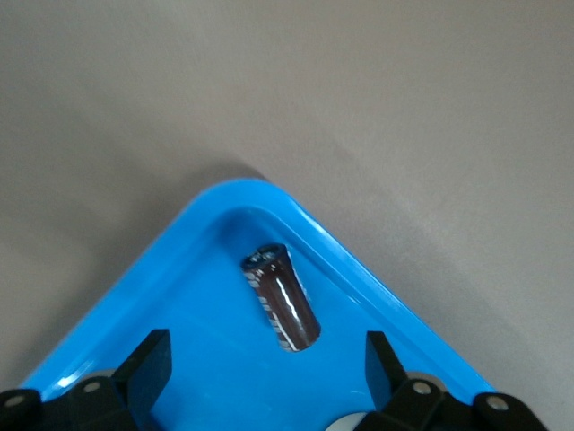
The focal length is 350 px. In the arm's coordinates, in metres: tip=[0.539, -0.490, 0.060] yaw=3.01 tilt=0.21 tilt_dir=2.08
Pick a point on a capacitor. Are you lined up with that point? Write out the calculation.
Capacitor: at (282, 297)
Spot straight below the gripper: (263, 308)
Offset right in the image ≈ 0.011 m
Offset up in the image ≈ 0.008 m
Image right, in the arm's axes = (cos(yaw), sin(yaw)) = (cos(3.01), sin(3.01)) = (-0.991, 0.131)
Image up, in the arm's axes = (-sin(yaw), cos(yaw)) = (-0.131, -0.991)
Move = offset right × image right + offset up × image up = 0.011 × (-0.991, 0.131) + 0.008 × (-0.131, -0.991) = (-0.012, -0.006) m
New position = tip + move = (0.539, -0.490) + (-0.012, -0.006) = (0.527, -0.496) m
Length of the move = √((-0.012)² + (-0.006)²) = 0.013 m
Lined up (within 0.02 m)? 0.013 < 0.02, so yes
